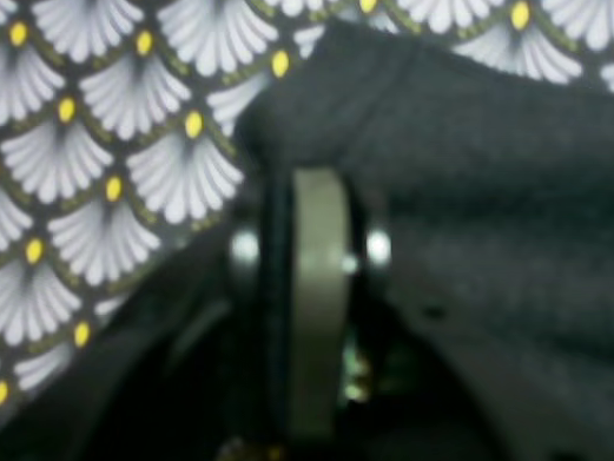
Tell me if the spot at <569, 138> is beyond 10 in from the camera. no
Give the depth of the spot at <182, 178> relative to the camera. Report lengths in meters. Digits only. 0.170
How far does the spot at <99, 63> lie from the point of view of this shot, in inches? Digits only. 6.9
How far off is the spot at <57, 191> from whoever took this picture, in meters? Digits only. 0.174
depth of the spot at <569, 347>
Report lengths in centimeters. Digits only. 14.5
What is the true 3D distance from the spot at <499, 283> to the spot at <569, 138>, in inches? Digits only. 1.4
